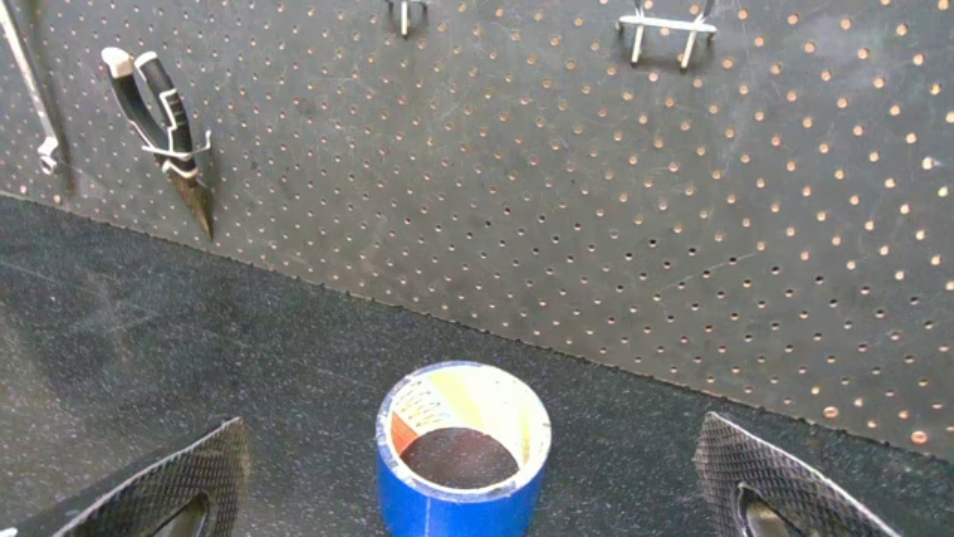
[request] Counting everything to the gripper's right as seen by the camera, is the double hook at pixel (x=667, y=23) one of the things counted?
[reply] yes
[request] Seen by the camera, which item is not farther right, the double hook at pixel (x=667, y=23) or the blue tape roll at pixel (x=458, y=446)?
[reply] the blue tape roll
[request] Using screen coordinates where y increases downward, is the dy needed to move a cursor from the blue tape roll at pixel (x=458, y=446) to the double hook at pixel (x=667, y=23) positive or negative?
[reply] negative
